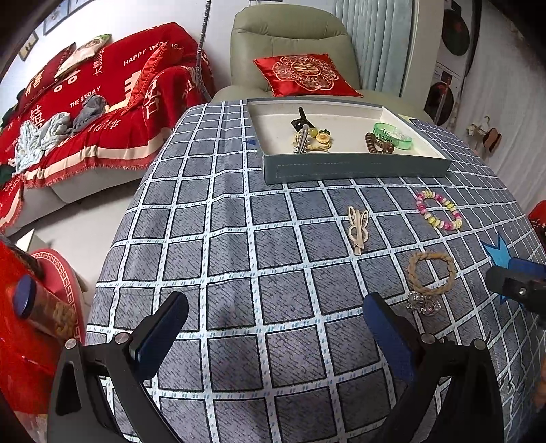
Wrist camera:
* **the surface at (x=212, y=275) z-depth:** 0.15m
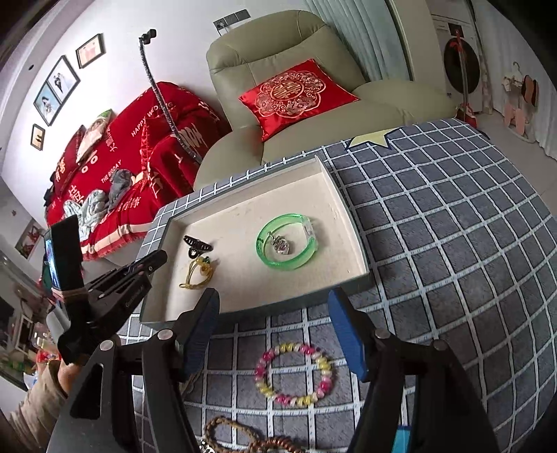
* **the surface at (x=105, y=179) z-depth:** 1.31m
